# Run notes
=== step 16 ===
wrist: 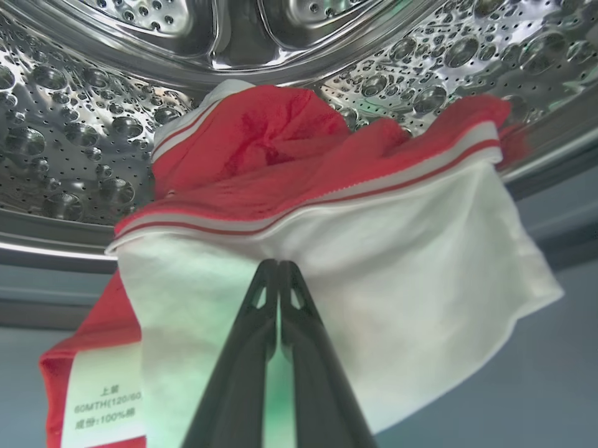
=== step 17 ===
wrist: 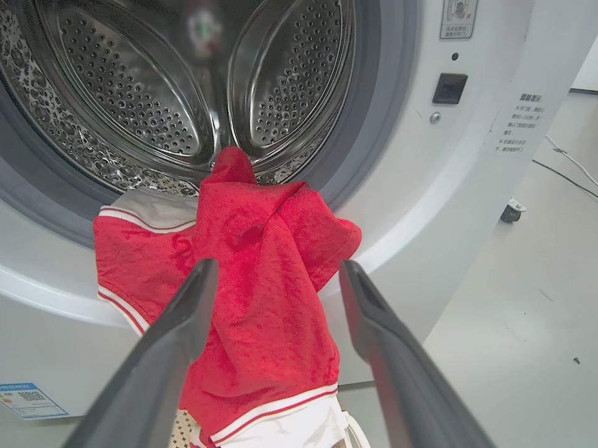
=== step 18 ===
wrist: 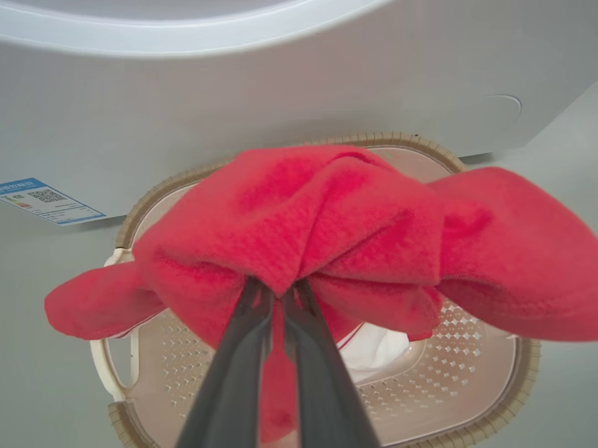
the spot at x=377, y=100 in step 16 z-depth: 29.3 centimeters
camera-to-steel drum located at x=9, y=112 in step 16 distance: 22.2 centimeters
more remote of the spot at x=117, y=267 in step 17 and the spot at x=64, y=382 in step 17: the spot at x=64, y=382 in step 17
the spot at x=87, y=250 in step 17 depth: 27.1 centimeters
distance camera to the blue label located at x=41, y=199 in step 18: 29.5 centimeters
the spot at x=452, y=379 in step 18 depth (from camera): 24.5 centimeters
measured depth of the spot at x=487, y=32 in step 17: 21.9 centimeters
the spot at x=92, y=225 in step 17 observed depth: 26.3 centimeters
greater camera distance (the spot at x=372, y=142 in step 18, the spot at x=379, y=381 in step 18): the spot at x=379, y=381 in step 18
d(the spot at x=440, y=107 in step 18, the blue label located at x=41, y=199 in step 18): 39.0 centimeters
